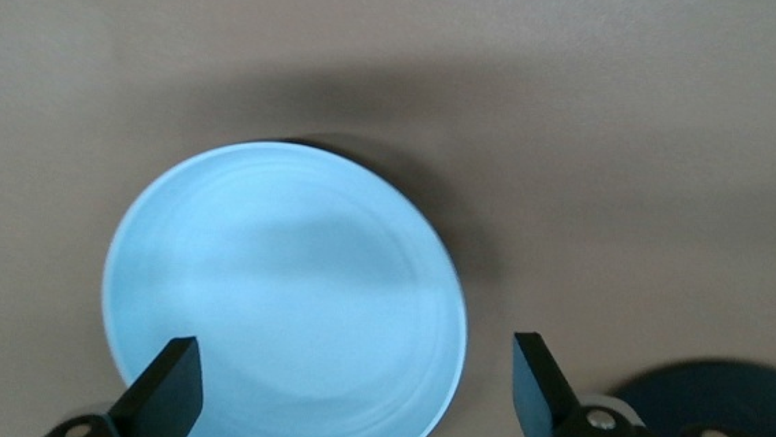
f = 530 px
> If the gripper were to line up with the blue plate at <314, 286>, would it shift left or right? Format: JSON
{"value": "left"}
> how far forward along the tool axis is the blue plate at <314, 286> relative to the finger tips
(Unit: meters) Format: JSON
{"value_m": 0.133}
